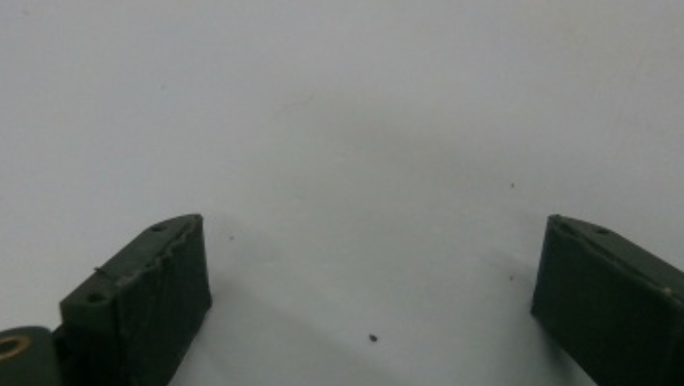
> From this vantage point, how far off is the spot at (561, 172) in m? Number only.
0.115
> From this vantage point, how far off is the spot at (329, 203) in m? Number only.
0.108
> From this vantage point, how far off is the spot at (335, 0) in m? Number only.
0.144
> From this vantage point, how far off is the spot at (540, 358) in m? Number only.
0.090
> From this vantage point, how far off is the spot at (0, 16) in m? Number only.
0.139
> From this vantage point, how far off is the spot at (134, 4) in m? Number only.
0.143
